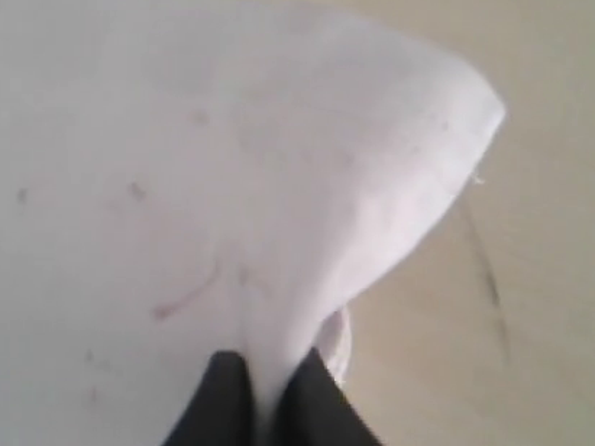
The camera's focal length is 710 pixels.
The distance from the camera to the spot at pixel (543, 209) is six inches.
The spot at pixel (459, 398) lies at roughly seven inches from the camera.
In this image, the depth of the spot at pixel (391, 338) is roughly seven inches.
In this image, the depth of the spot at pixel (575, 165) is roughly six inches.
The scene depth at the spot at pixel (129, 113) is seven inches.
In this image, the depth of the spot at pixel (109, 119) is roughly seven inches.
Measured in 3D, the distance from the spot at pixel (129, 113) to the spot at pixel (391, 338) is three inches.
